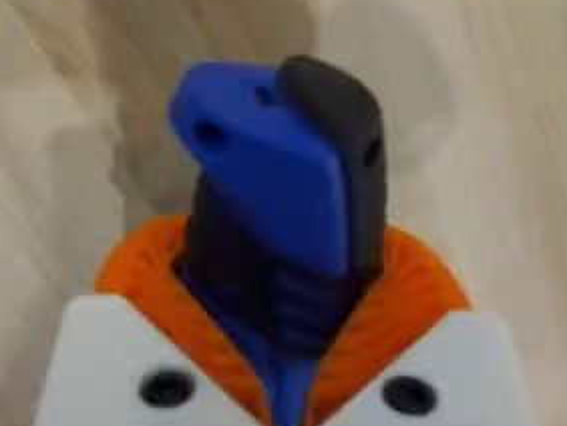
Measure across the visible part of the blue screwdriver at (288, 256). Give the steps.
True size ≈ 4.8 cm
Opposite edges: (175, 261), (382, 253)
Size in the image = sqrt((382 - 175)^2 + (261 - 253)^2) = 207 px
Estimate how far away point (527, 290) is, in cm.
33.5
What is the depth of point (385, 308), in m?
0.160
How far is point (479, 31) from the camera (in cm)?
26.0
